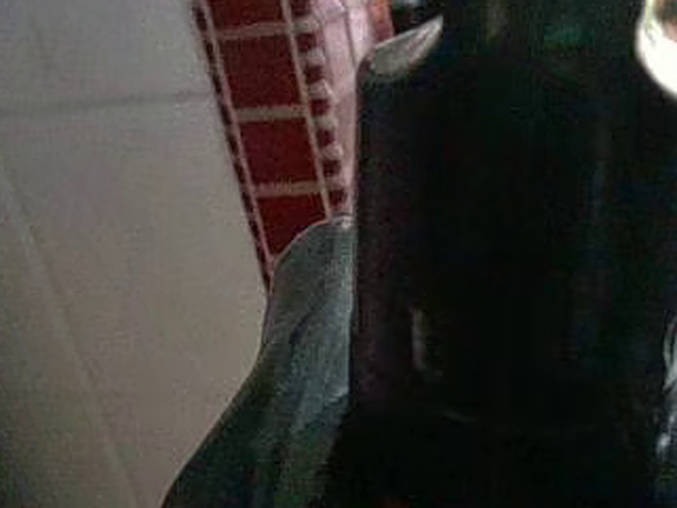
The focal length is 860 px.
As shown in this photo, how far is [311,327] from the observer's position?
0.073 metres

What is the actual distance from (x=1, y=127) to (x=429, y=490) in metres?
0.559

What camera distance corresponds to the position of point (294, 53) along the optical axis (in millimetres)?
472

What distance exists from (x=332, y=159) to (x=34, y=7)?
0.629 ft

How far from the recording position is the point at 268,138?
0.503 metres

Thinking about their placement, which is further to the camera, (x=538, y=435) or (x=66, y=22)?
(x=66, y=22)

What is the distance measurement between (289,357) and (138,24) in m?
0.459

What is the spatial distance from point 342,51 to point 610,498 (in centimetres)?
47.4

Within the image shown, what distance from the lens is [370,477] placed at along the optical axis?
0.063 meters

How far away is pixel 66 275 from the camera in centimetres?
61.5

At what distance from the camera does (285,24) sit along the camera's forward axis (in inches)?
18.30

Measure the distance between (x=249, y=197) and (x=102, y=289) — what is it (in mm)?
146

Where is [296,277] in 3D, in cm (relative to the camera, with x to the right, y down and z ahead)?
(-0.4, 0.2, 8.6)

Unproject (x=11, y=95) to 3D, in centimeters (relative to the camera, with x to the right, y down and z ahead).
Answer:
(-20.0, -9.8, 55.1)

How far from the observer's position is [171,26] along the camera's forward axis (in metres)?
0.489

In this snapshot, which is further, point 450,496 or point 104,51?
point 104,51

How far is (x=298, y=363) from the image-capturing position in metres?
0.069

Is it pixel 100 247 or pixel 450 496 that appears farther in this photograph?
pixel 100 247

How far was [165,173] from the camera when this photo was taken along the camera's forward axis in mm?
542

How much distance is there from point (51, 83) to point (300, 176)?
0.535ft

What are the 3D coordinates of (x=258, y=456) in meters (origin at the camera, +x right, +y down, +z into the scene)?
(-0.006, 0.014, 0.061)
